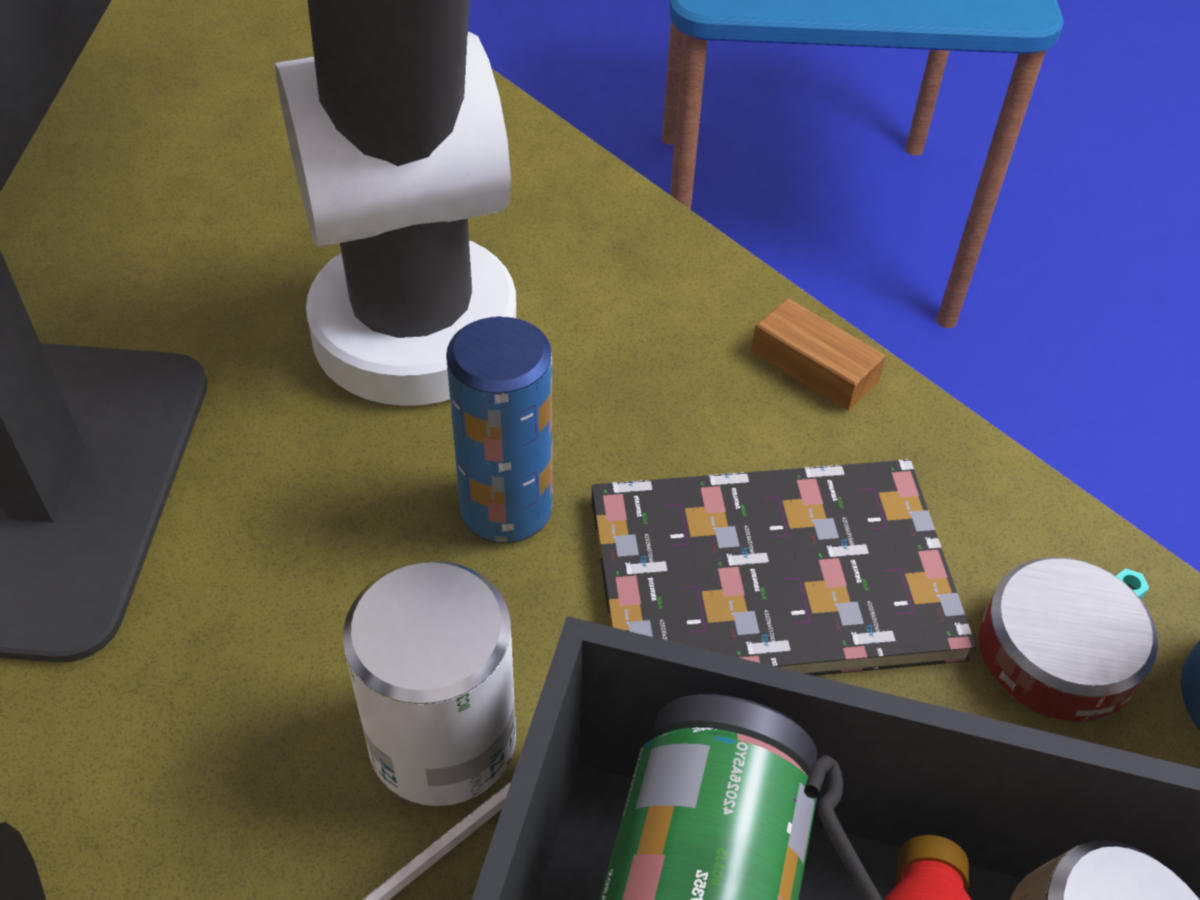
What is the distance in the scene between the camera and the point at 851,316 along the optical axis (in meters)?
1.804

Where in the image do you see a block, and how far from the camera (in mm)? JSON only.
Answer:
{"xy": [818, 353], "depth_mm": 810}

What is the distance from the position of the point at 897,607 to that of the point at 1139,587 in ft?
0.466

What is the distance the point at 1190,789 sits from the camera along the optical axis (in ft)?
1.731

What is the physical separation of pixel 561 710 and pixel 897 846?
19.7 centimetres

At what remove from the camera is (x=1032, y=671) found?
66.1cm

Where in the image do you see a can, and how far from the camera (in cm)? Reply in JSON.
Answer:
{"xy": [1067, 639], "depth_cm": 67.0}

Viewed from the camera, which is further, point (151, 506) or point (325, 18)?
point (151, 506)

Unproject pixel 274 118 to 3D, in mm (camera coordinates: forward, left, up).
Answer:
(991, 246, 251)

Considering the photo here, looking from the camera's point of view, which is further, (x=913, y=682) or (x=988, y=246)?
(x=988, y=246)

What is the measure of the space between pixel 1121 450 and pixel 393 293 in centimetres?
119.0

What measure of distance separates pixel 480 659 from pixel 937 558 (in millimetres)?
288

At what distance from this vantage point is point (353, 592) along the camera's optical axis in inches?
28.32

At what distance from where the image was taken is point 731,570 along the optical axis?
0.718 m

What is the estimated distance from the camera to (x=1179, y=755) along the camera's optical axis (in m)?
0.669

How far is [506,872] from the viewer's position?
498mm

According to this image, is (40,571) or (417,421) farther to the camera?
(417,421)

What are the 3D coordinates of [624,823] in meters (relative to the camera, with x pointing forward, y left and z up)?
(0.508, -0.009, -0.145)

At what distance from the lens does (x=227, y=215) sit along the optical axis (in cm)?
91.8
